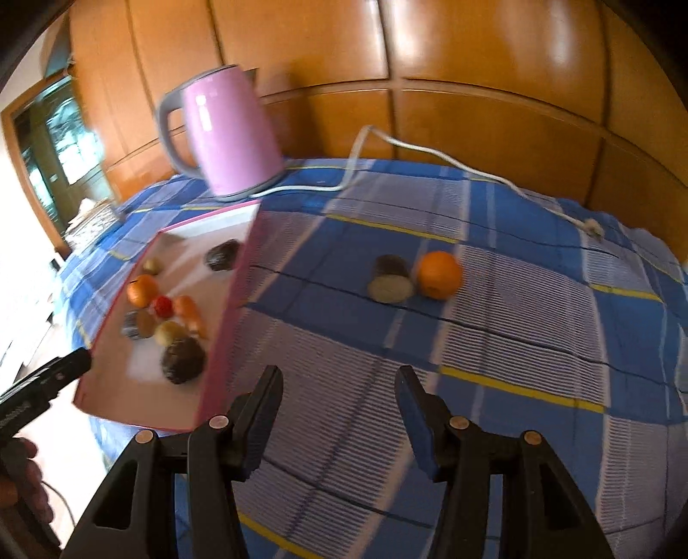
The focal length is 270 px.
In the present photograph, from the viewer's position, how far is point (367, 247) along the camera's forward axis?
279 mm

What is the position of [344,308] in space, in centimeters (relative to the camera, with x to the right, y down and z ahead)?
(0.5, 0.7, 22.9)

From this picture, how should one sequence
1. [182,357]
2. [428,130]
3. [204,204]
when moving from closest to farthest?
[182,357], [428,130], [204,204]

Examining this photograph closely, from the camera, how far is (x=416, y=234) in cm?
28.5

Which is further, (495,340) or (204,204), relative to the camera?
(204,204)

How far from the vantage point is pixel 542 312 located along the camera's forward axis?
0.195m

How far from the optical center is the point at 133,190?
36.81 inches

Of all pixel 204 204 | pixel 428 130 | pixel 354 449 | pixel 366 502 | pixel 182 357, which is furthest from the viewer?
pixel 204 204

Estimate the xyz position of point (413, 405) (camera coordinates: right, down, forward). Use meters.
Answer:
(0.027, 0.038, 0.088)

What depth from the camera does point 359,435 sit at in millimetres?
154

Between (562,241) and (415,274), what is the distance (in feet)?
0.685

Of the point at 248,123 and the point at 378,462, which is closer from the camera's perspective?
the point at 378,462

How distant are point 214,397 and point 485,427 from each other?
188mm

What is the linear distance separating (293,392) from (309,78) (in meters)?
0.532

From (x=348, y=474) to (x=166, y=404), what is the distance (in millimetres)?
158

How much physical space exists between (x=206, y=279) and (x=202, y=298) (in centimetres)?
2.9

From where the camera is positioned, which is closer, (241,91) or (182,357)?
(182,357)

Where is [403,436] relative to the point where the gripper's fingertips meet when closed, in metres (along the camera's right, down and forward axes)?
(0.041, 0.051, 0.021)

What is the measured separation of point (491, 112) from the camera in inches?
11.64

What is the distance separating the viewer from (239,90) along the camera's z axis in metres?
0.297

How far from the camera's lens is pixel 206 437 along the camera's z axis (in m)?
0.065

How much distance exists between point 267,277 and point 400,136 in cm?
36.5

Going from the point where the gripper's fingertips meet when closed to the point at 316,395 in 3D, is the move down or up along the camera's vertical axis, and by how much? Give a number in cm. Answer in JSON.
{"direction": "down", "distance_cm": 3.1}

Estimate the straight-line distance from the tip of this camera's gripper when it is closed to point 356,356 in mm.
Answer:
69

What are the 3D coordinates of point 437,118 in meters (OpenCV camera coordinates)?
(0.170, -0.311, 0.352)

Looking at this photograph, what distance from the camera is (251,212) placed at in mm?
336

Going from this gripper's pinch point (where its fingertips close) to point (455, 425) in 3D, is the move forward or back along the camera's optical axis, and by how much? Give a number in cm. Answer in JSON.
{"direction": "back", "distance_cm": 5.7}
